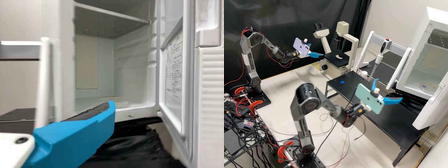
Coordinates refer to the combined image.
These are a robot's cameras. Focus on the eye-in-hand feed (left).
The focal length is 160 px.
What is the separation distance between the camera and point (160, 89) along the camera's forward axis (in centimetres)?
46.8

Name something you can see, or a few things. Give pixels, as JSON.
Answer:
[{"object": "dish", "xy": [117, 101]}]

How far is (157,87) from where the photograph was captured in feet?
1.545
